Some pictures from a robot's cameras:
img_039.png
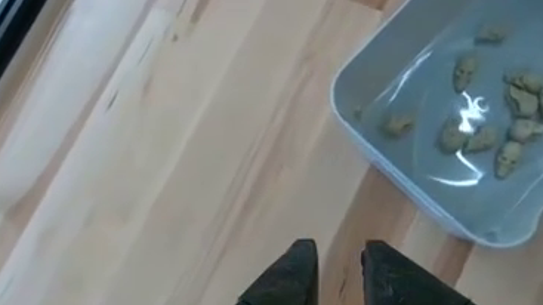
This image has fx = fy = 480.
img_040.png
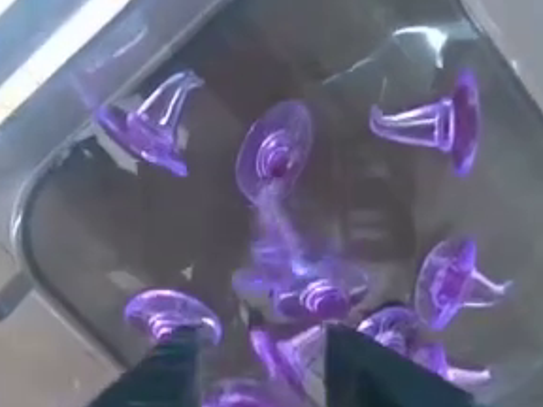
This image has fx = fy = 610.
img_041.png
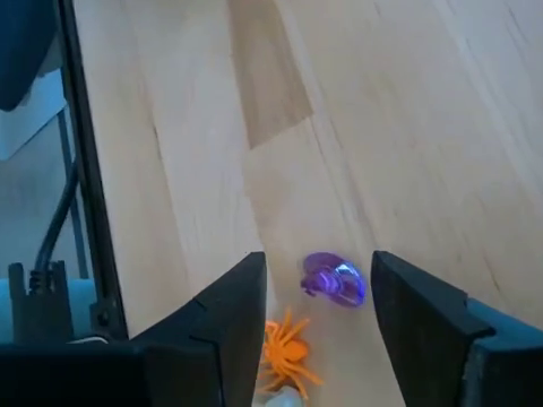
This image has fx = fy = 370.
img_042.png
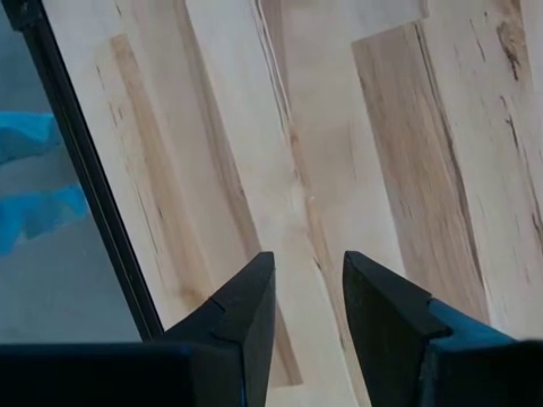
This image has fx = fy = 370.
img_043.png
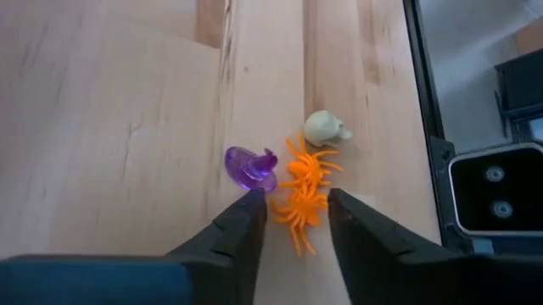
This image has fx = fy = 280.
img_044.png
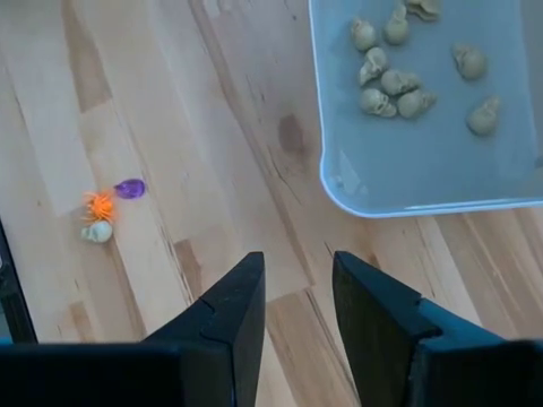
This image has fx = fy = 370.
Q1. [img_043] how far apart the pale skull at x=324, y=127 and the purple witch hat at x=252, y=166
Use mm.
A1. About 38 millimetres

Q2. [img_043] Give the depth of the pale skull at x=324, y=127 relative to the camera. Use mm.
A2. About 121 millimetres

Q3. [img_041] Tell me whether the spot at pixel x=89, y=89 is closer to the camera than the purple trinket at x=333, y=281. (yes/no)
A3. No

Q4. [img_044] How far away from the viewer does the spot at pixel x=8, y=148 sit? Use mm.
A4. About 306 millimetres

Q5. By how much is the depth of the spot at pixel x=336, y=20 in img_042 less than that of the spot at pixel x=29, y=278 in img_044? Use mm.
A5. 88 millimetres

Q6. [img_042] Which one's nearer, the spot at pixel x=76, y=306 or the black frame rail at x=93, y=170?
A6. The black frame rail at x=93, y=170

